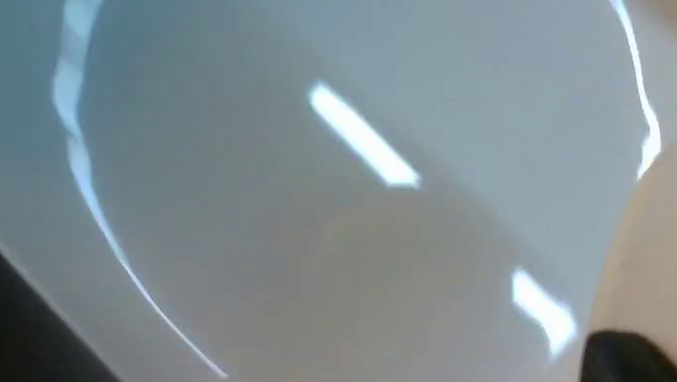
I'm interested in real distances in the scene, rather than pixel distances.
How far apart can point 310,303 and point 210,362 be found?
0.121 feet

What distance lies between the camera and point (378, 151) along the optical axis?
11.37 inches

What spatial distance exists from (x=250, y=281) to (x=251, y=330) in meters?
0.015

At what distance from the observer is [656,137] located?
29.4cm

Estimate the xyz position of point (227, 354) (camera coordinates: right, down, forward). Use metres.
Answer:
(-0.036, 0.052, 0.286)

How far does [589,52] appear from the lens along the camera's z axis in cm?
29.4

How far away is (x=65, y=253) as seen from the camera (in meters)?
0.281

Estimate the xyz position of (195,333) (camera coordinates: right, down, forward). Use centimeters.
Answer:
(-4.5, 4.5, 28.5)

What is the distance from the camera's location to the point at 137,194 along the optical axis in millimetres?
282

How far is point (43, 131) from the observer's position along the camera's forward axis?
27.8 centimetres

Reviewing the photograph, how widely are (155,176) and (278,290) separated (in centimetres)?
5.3

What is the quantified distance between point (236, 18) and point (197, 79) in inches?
0.91

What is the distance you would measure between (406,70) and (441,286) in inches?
2.81

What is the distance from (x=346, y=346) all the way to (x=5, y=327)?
0.107 m

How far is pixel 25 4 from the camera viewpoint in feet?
0.905

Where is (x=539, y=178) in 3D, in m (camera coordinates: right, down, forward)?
(0.066, -0.004, 0.294)

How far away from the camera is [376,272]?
0.956ft

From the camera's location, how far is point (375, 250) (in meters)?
0.291
